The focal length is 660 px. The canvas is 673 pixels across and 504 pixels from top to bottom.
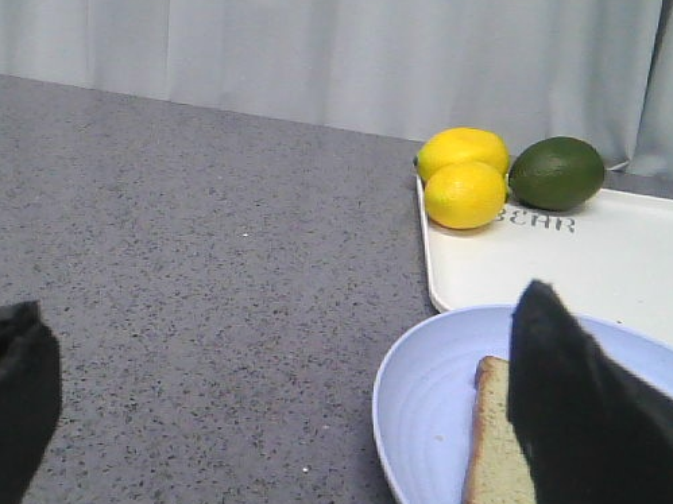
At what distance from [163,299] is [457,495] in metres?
0.21

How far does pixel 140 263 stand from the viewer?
1.479 feet

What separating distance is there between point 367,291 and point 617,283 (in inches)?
8.05

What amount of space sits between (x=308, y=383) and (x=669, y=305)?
0.976 feet

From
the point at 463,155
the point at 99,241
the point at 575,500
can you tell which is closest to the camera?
the point at 575,500

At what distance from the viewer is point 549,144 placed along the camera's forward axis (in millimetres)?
608

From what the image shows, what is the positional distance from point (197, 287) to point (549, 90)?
473 mm

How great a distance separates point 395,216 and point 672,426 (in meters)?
0.50

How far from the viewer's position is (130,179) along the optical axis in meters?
0.56

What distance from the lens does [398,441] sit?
0.33 metres

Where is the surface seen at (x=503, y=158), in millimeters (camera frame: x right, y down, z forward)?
(148, -84, 593)

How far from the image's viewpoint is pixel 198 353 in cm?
38.1

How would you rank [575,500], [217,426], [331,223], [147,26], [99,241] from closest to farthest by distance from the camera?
[575,500] < [217,426] < [99,241] < [331,223] < [147,26]

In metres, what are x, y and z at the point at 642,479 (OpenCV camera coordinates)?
(0.034, 0.025, 0.077)

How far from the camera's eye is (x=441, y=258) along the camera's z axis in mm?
520

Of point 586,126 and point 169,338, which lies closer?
point 169,338

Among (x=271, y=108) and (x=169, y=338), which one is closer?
(x=169, y=338)

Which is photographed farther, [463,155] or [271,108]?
[271,108]

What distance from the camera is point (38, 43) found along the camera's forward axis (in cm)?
71.4

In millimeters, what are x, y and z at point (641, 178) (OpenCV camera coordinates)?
(336, -82, 751)

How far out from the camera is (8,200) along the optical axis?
19.62 inches

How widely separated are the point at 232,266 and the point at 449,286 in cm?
15.7

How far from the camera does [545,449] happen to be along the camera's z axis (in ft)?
0.31
